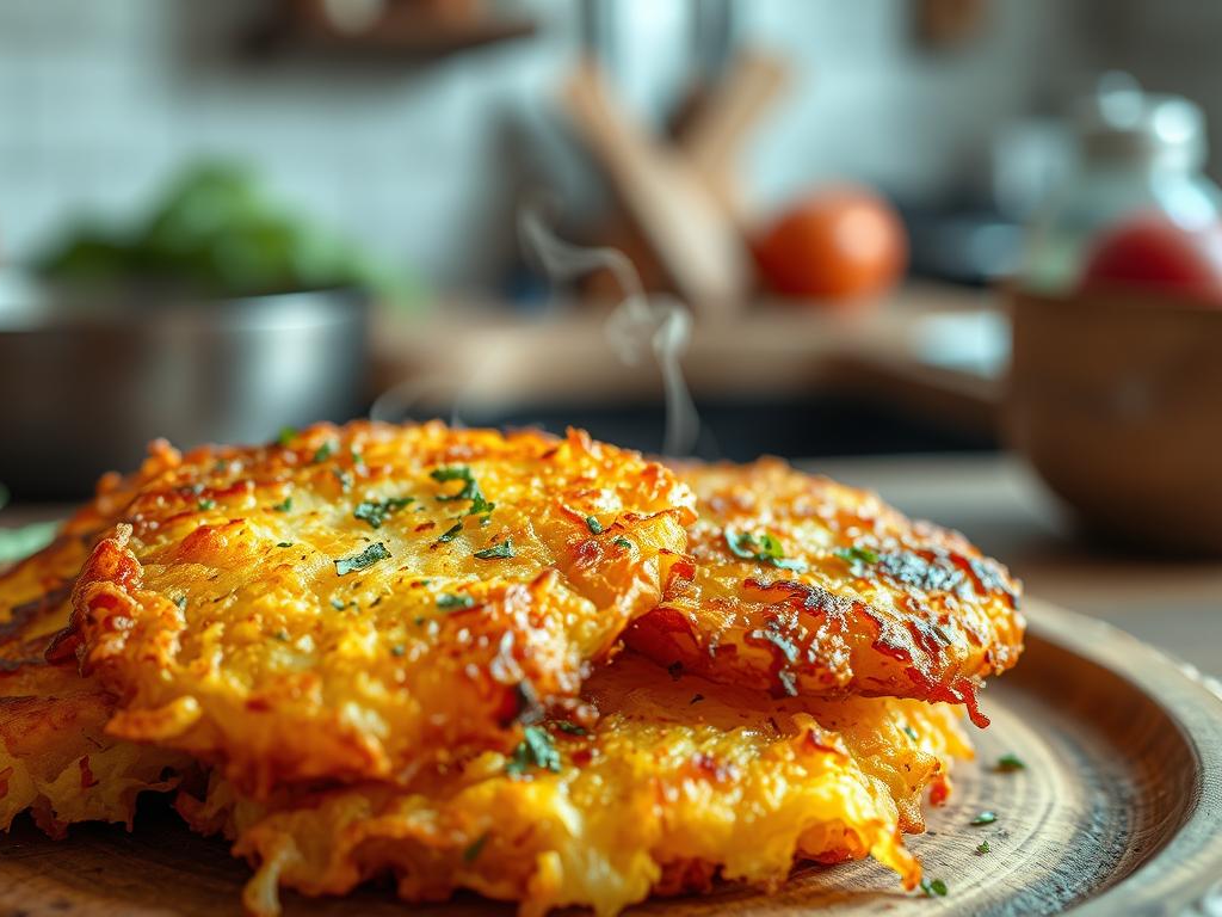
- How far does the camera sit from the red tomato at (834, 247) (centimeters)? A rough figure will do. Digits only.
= 116
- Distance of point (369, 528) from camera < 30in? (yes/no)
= Yes
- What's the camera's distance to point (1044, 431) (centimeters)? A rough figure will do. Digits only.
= 61
